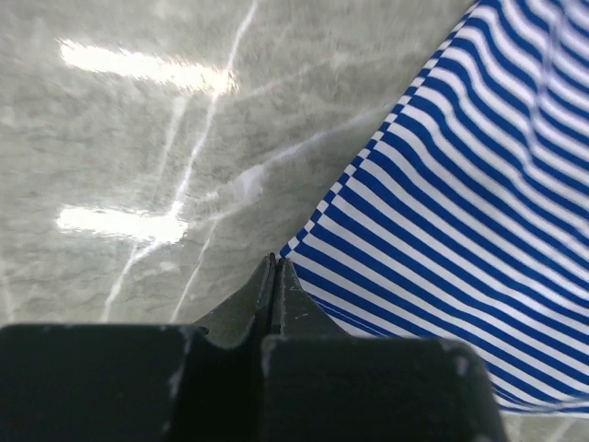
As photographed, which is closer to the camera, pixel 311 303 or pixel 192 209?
pixel 311 303

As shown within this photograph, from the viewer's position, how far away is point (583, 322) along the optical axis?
0.199 m

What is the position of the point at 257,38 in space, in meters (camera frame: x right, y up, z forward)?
(-0.015, 0.078, 0.150)

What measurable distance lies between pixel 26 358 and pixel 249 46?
0.483 ft

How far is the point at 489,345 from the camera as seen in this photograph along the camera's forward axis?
0.649ft

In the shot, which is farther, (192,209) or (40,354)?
(192,209)

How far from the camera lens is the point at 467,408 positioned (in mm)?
29

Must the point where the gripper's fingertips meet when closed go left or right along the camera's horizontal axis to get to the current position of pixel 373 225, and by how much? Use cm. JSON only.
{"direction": "right", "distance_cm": 4.4}

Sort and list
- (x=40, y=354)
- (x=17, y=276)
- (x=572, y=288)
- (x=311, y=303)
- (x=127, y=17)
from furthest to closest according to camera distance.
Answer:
1. (x=572, y=288)
2. (x=17, y=276)
3. (x=127, y=17)
4. (x=311, y=303)
5. (x=40, y=354)

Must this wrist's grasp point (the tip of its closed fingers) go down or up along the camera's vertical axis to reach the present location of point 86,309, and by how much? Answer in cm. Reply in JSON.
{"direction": "down", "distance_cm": 2.4}

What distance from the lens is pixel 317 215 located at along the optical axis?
0.564ft

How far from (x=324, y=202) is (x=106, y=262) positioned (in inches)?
4.15

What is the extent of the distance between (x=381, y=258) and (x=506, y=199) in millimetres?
68

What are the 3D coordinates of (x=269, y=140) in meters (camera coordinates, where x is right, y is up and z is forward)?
(-0.011, 0.037, 0.162)

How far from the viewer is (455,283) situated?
18.5 centimetres

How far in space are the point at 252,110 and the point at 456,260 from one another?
12.4cm

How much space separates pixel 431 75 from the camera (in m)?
0.160

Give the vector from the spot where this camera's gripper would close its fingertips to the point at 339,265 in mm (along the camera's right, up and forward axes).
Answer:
(29, -3, 28)

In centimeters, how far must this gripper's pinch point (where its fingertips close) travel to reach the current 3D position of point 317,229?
3.3

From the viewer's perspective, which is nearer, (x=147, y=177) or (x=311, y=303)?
(x=311, y=303)

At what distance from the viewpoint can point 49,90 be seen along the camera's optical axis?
145mm

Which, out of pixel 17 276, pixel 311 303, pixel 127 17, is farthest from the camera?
pixel 17 276

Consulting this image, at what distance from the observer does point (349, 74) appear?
0.522 ft

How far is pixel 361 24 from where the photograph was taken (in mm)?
154

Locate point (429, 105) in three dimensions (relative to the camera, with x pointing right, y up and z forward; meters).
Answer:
(0.062, 0.053, 0.162)

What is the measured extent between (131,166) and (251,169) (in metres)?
0.053

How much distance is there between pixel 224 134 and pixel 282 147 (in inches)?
1.05
